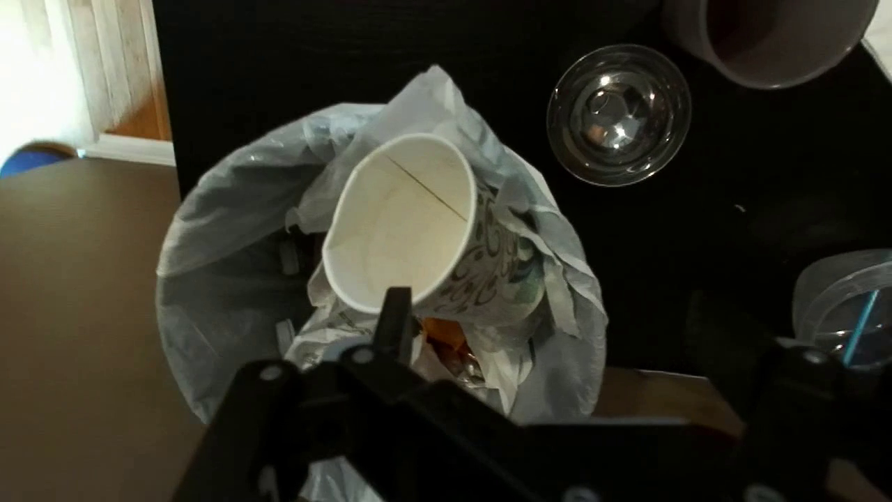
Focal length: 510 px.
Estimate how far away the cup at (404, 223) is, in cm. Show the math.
True size: about 9.4 cm
Edges: (334, 217), (517, 235)
Apparent size = sqrt((517 - 334)^2 + (235 - 217)^2) = 184 px
Distance = focal length * true size / apparent size = 510 * 9.4 / 184 = 26.1 cm
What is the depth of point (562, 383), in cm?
33.0
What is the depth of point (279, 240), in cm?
38.4
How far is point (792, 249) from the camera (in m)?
0.53
